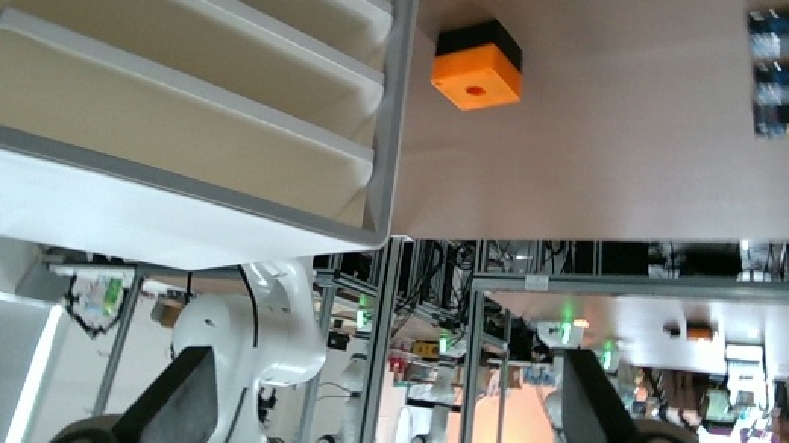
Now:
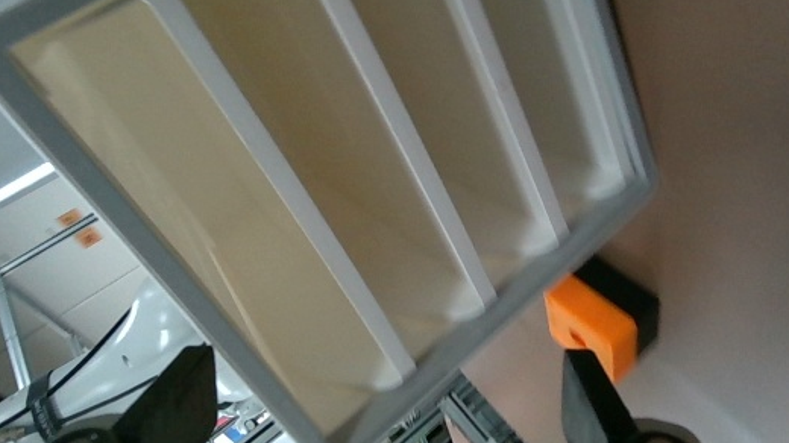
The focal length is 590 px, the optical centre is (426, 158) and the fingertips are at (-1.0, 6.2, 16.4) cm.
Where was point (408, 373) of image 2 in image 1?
[373, 157]
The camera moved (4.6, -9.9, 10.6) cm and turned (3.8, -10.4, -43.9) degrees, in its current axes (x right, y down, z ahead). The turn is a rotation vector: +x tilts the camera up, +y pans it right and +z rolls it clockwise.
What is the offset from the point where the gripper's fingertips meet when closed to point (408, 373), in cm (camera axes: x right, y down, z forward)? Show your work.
In image 1: (373, 157)
Lens distortion: small
Corrected for the turn = (373, 157) rotated by (-3.8, 10.4, 43.9) degrees = (471, 195)
Parallax in y = 195 - 373 = -178 px
Pixels from centre = 195 - 158 = 37 px
Depth = (focal length * move down - pixels from centre * move ahead) / parallax = (590 * (-9.9) - 37 * 10.6) / (-178) = (-5841 - 392.2) / (-178) = -6233.2 / (-178) = 35.0 cm
Right of the camera = (x - centre x) * depth / focal length = (408 - 426) * 35.0 / 590 = -1.1 cm
Down from the camera = (y - centre y) * depth / focal length = (373 - 158) * 35.0 / 590 = 12.8 cm
Offset = (right, down, depth) - fingertips = (-1.1, 12.8, 35.0) - (-1.0, 6.2, 16.4) = (-0.1, 6.6, 18.6) cm
Between the fingers? no
